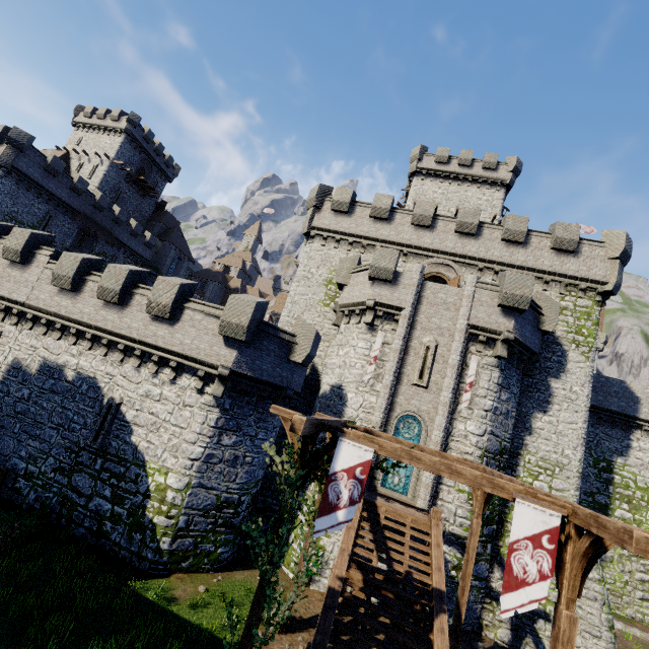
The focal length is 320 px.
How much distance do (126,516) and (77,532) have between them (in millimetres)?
2269

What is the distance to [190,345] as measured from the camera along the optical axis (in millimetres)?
14773

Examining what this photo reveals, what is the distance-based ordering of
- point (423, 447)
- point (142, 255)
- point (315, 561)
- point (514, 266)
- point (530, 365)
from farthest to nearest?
point (142, 255) > point (514, 266) > point (530, 365) > point (315, 561) > point (423, 447)

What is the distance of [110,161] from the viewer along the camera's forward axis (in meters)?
45.9

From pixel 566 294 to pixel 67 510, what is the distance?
94.6 ft

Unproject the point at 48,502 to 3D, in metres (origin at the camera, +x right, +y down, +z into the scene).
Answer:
(-12.14, 7.82, 14.26)

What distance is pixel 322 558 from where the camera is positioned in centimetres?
1550

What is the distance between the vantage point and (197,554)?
13750 mm

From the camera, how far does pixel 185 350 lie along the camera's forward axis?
14.7 metres

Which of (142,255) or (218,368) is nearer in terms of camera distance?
(218,368)

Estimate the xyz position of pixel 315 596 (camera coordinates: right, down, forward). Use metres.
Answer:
(-0.39, 12.29, 14.65)

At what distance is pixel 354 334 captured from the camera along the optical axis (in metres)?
19.1

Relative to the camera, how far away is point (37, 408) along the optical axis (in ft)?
51.5

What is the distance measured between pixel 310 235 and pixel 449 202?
19599mm

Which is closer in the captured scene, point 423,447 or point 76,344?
point 423,447

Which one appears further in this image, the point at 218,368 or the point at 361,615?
the point at 218,368

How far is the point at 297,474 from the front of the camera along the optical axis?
7.50 m

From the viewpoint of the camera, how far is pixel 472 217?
2195 centimetres

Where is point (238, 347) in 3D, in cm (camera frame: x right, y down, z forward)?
(-382, 102, 1447)

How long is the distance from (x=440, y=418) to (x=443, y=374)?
229 cm

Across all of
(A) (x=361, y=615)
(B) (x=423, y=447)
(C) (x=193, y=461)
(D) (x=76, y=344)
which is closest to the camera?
(A) (x=361, y=615)

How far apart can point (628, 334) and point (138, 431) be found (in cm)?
10489

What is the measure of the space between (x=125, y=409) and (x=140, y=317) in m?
4.28
